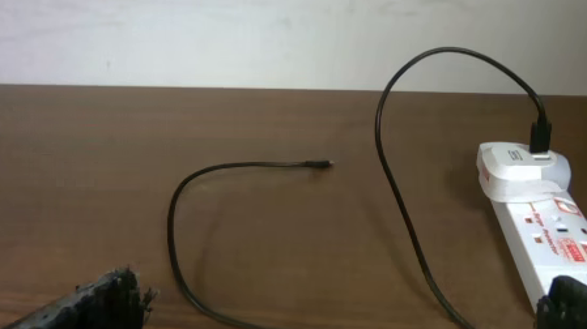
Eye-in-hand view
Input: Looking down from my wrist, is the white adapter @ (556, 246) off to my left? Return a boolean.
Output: false
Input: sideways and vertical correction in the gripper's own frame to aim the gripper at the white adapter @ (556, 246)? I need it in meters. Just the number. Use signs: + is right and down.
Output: [0.156, 0.133]
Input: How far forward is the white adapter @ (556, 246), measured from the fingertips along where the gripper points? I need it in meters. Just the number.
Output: 0.183
